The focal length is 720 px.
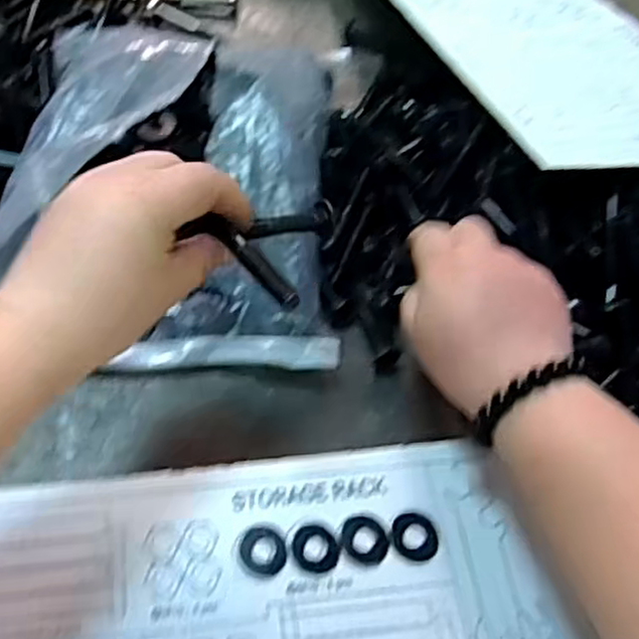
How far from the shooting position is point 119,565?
1.119 ft

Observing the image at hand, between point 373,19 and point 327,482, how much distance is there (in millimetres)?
405

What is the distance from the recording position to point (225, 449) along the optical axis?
418 millimetres

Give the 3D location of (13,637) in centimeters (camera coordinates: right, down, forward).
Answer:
(-14.1, 14.6, 32.2)

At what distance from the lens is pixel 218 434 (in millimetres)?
421

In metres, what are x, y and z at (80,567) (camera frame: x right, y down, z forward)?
(-0.116, 0.119, 0.339)

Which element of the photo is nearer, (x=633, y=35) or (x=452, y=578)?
(x=452, y=578)

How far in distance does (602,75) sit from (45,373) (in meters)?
0.420

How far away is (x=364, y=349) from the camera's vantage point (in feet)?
1.521

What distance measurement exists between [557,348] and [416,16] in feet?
0.895

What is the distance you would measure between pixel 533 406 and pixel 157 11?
0.445 m

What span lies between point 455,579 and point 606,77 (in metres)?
0.341

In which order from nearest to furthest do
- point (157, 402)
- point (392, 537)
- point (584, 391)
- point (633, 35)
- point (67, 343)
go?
point (67, 343) < point (584, 391) < point (392, 537) < point (157, 402) < point (633, 35)

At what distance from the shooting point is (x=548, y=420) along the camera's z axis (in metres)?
0.322

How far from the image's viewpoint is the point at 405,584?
355mm

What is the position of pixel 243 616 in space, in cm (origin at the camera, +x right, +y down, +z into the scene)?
(-3.7, 13.8, 33.7)

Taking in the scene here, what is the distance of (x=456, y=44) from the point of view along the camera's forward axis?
0.478m

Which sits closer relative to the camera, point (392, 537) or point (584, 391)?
point (584, 391)

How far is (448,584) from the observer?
1.171ft

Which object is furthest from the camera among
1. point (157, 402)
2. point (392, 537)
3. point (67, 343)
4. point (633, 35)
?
point (633, 35)

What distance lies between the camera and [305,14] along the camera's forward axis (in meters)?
0.605

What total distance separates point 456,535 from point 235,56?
331 mm

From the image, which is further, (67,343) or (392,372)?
(392,372)
